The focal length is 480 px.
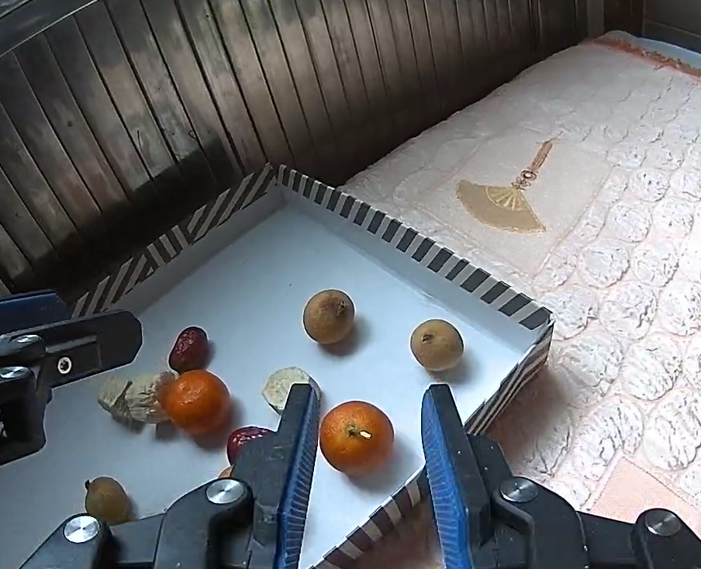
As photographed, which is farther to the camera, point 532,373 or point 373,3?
point 373,3

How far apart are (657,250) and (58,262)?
39.8 cm

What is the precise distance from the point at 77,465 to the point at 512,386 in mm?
239

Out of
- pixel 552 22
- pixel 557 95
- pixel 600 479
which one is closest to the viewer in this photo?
pixel 600 479

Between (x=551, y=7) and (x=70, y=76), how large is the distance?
1.725 feet

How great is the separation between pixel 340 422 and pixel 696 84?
1.560 ft

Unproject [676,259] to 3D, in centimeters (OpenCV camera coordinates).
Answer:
(19.7, -1.5, 23.9)

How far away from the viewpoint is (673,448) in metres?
0.17

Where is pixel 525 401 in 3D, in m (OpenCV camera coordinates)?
(0.081, 0.055, 0.207)

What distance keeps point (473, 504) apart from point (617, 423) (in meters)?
0.15

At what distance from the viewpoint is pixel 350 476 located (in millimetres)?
201

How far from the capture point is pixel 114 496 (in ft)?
0.65

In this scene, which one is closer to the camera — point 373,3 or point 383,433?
point 383,433

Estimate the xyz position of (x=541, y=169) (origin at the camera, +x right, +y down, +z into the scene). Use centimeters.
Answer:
(13.8, -8.3, 31.8)

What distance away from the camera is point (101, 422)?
0.816 ft

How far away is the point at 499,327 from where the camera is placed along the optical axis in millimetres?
224

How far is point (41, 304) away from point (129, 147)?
0.17 m

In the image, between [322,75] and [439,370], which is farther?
[322,75]

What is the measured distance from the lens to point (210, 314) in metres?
0.29

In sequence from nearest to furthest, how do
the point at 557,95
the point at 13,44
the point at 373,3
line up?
the point at 13,44 < the point at 373,3 < the point at 557,95

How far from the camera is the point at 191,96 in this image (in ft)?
0.99

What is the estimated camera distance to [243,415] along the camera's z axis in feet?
0.77

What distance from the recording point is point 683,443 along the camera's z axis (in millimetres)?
168
